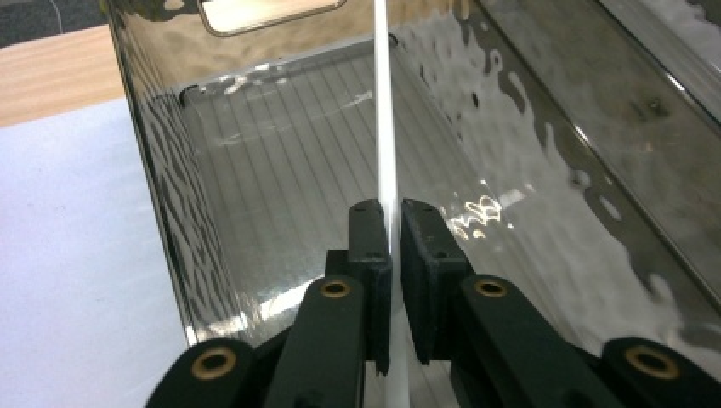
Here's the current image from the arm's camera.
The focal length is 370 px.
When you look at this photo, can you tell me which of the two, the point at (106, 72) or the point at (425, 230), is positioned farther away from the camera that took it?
The point at (106, 72).
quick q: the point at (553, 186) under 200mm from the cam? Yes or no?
Yes.
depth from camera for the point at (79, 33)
About 276mm.
